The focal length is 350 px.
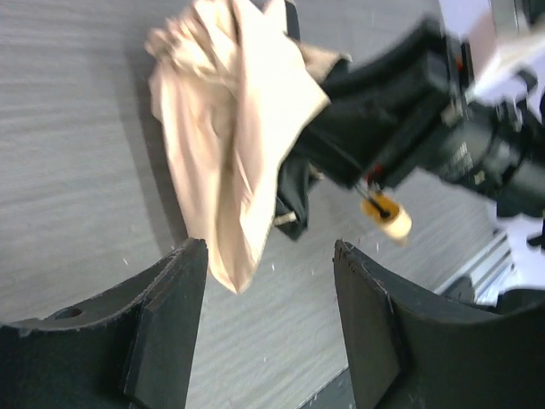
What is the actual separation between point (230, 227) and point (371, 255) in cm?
23.6

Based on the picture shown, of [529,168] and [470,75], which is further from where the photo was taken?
[529,168]

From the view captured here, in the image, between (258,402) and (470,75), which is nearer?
(470,75)

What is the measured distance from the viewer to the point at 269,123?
204 millimetres

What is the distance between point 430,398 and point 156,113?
0.235 m

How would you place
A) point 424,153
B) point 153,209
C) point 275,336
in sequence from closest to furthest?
point 424,153 → point 153,209 → point 275,336

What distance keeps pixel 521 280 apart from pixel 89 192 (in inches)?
30.66

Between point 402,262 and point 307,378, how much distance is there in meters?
0.199

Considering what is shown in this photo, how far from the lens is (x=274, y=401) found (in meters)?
0.297

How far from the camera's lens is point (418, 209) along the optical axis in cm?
48.5

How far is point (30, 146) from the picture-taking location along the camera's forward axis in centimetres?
21.3

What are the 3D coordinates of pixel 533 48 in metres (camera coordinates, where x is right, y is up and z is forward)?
(0.126, 0.075, 0.165)

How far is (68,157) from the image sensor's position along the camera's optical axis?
22.4 centimetres

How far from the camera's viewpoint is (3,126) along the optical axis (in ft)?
0.674

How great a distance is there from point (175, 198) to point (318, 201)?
0.153 meters

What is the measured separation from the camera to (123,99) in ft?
0.823

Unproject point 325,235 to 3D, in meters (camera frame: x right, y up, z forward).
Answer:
(0.054, -0.032, 0.361)

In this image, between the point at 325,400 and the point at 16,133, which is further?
the point at 325,400

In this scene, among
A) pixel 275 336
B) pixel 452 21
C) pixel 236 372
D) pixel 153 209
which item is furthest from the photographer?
pixel 452 21

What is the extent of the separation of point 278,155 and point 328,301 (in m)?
0.199

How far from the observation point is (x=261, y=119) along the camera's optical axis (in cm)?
20.3

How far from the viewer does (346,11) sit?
437 mm

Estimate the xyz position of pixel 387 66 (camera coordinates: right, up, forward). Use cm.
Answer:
(7.4, 8.9, 22.4)
